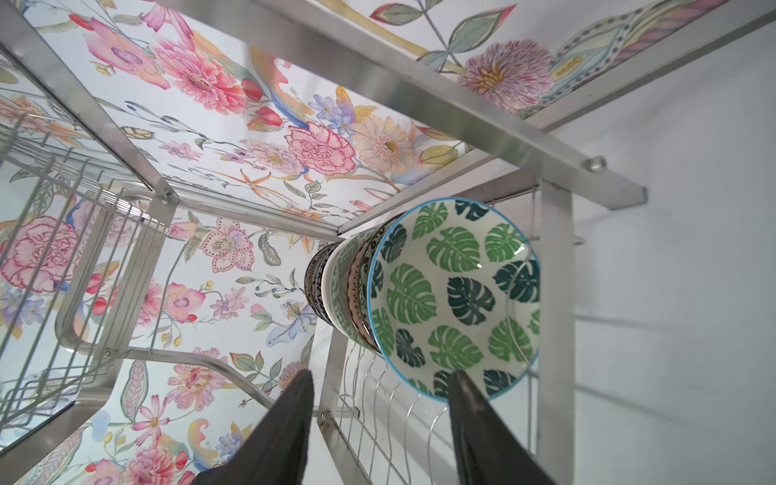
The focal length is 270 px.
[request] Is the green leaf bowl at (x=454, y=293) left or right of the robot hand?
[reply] right
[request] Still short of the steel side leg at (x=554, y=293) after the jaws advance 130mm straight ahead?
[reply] no
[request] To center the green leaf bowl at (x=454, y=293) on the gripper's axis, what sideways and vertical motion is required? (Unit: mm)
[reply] right 59mm and down 51mm
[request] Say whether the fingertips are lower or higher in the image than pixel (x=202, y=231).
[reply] lower
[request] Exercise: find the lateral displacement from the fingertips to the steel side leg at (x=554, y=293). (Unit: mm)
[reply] right 95mm
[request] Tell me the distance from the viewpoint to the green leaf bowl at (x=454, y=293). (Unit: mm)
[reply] about 219mm
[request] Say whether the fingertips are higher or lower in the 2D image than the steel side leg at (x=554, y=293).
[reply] lower
